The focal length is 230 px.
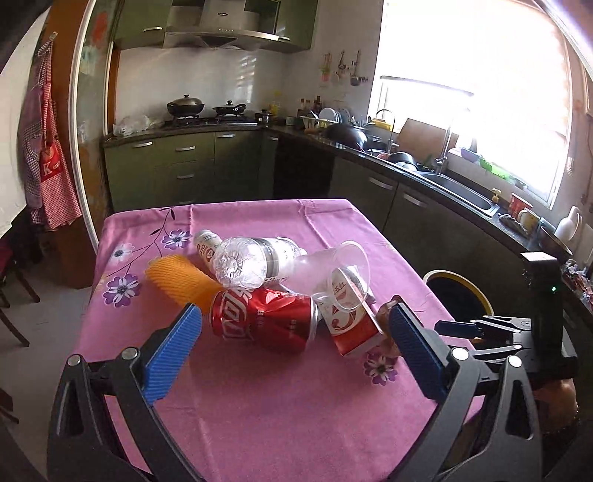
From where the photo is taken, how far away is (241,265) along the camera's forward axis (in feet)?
0.77

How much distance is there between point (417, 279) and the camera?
39.6cm

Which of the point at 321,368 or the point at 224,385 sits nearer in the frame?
the point at 224,385

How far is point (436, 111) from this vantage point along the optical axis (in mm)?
1070

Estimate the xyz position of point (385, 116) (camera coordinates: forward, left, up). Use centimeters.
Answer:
(137.5, -65.9, 91.6)

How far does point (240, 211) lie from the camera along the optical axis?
19.47 inches

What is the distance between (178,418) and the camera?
0.16m

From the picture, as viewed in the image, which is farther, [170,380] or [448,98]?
[448,98]

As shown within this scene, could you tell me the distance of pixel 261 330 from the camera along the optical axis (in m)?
0.21

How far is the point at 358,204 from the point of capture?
105.6cm

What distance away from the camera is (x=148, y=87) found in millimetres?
1316

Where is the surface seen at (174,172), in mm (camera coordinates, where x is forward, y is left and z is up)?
(1468, 893, 527)

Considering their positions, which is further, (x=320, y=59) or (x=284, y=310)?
(x=320, y=59)

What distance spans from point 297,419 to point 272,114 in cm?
229.3

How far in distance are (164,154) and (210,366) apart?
5.298 ft

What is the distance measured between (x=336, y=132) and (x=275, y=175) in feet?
2.00

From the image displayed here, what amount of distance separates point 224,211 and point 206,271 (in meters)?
0.18

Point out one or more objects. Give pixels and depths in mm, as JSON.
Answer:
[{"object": "can mid-bench", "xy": [259, 415], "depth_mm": 180}, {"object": "red can", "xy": [263, 321], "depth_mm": 212}]
